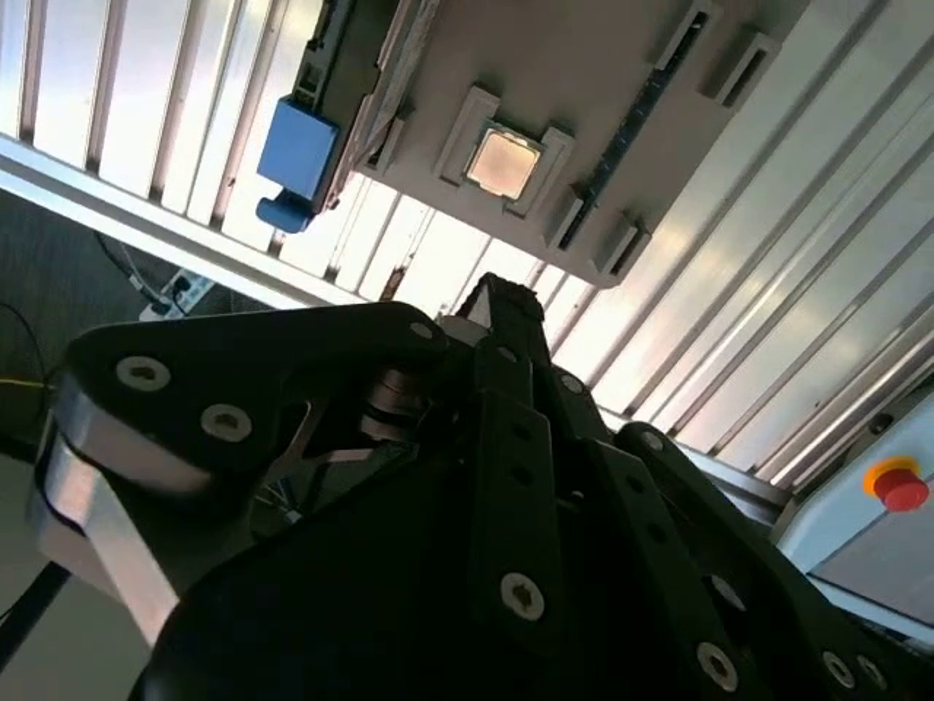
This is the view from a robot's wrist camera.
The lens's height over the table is 35.4 cm.
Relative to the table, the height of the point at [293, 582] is 31.4 cm.
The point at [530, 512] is 29.6 cm above the table.
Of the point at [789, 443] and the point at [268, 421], the point at [789, 443] is lower.
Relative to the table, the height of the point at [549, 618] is 31.3 cm.
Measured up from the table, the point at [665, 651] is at 31.2 cm.
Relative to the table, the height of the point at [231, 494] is 30.4 cm.
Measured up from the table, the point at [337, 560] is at 30.9 cm.
